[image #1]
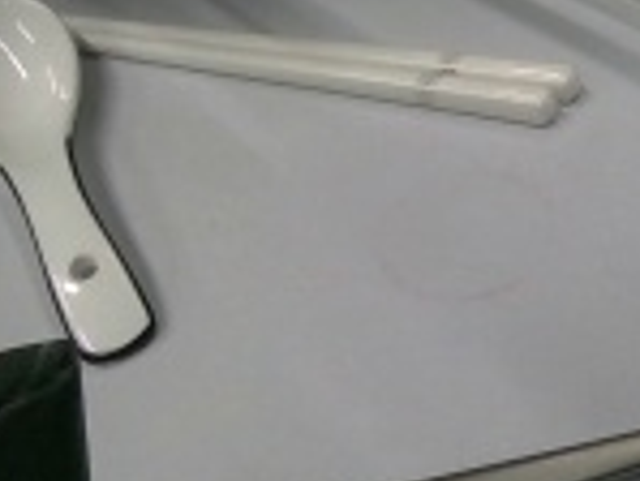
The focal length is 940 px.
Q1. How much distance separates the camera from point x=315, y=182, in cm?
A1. 22.8 centimeters.

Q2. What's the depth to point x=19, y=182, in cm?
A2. 24.5 centimeters.

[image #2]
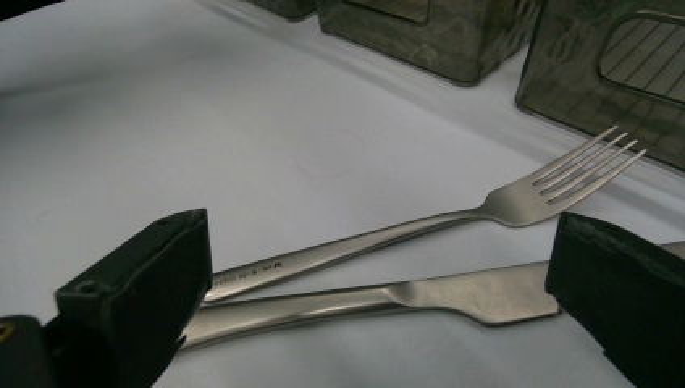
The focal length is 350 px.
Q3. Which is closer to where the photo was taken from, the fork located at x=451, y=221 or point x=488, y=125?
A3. The fork located at x=451, y=221.

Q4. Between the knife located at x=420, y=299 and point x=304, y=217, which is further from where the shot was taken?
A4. Point x=304, y=217.

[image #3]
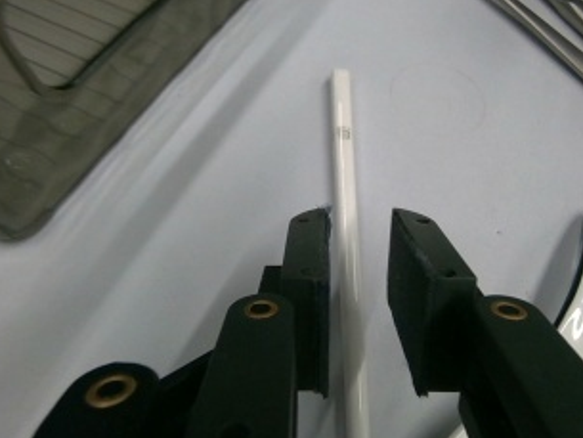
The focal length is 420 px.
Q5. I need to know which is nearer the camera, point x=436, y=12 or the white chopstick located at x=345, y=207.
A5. The white chopstick located at x=345, y=207.

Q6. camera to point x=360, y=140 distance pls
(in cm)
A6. 15.4 centimeters.

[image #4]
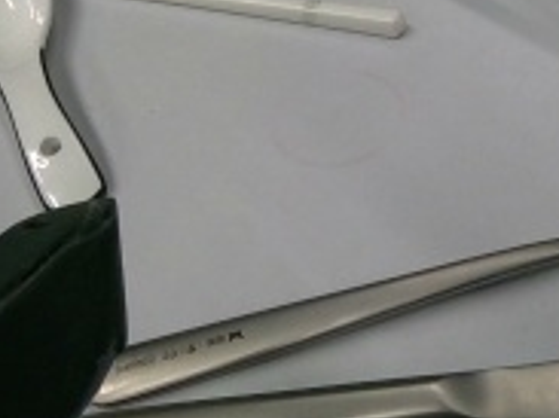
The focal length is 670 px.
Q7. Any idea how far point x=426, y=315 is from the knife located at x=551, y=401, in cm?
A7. 3.3 centimeters.

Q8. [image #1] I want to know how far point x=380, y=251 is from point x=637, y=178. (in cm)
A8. 6.0 centimeters.

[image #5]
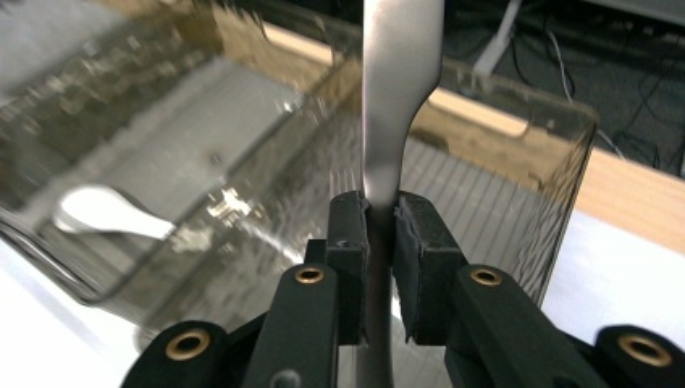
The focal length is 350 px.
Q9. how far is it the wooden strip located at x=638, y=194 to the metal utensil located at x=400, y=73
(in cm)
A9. 29.4 centimeters.

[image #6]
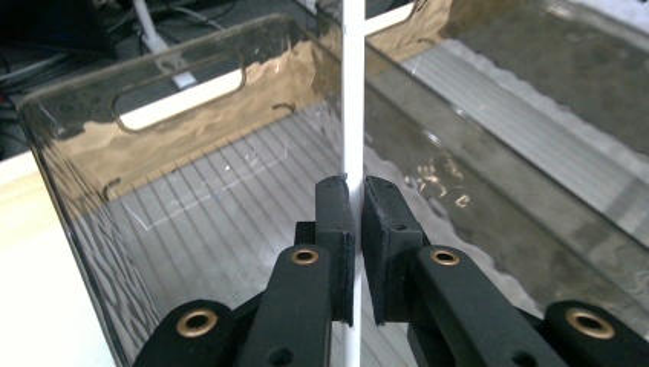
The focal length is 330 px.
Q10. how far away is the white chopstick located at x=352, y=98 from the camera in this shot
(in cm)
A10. 10.1 centimeters.

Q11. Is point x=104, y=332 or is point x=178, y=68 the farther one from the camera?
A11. Point x=178, y=68.

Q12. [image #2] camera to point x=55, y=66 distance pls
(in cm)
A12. 32.0 centimeters.

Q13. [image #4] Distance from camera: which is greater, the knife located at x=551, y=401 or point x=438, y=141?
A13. Point x=438, y=141.

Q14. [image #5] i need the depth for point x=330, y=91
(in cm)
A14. 27.7 centimeters.

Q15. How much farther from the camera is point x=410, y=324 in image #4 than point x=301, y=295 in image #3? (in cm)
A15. 7.7 centimeters.

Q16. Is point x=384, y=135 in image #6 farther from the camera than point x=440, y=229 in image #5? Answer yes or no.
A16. Yes.

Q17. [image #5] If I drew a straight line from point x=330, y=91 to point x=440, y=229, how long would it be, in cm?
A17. 21.9 centimeters.

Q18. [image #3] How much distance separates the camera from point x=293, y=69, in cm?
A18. 16.8 centimeters.

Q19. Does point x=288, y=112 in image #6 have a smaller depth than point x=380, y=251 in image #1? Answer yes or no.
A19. No.

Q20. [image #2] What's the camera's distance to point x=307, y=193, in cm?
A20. 18.1 centimeters.

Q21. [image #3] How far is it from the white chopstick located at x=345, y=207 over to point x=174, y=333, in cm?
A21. 6.6 centimeters.

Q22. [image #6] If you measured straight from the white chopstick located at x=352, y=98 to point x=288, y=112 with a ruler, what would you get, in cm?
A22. 17.4 centimeters.

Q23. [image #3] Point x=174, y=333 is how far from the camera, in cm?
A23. 12.2 centimeters.

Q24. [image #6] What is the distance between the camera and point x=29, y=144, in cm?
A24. 14.4 centimeters.

